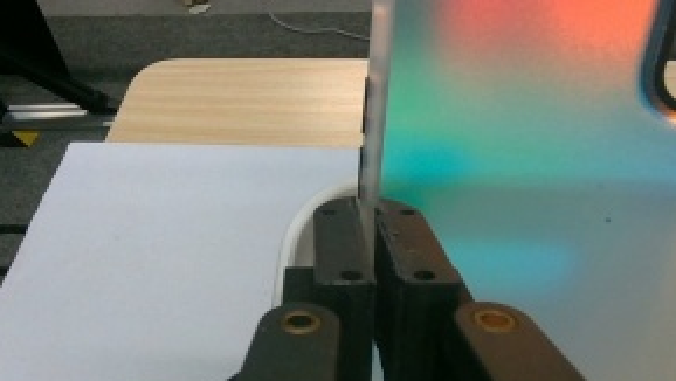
Q: Find the distance between pixel column 335, row 10 and the camera.
A: 149 centimeters
Q: I need the actual distance from pixel column 204, row 351 to pixel column 83, row 1, not the on-screen one.
A: 165 centimeters
Q: Q: distance between pixel column 335, row 10 and pixel column 408, row 298?
A: 152 centimeters
Q: Is pixel column 204, row 351 in excess of 36 centimeters from the lens?
A: nope
Q: Camera distance of pixel column 408, row 298?
A: 7 centimeters
